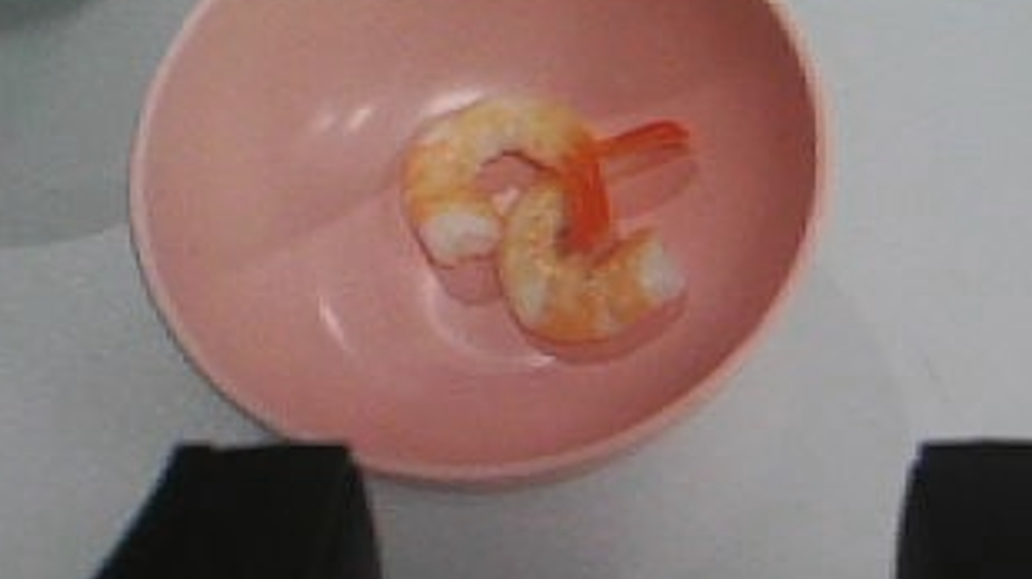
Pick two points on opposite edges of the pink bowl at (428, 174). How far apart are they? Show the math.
Actual size ≈ 13.5 cm
Edge pixels: (134, 174), (823, 174)
Apparent size = 823 − 134 = 689 px
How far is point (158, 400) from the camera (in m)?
0.354
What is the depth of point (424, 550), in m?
0.336
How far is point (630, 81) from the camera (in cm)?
37.0
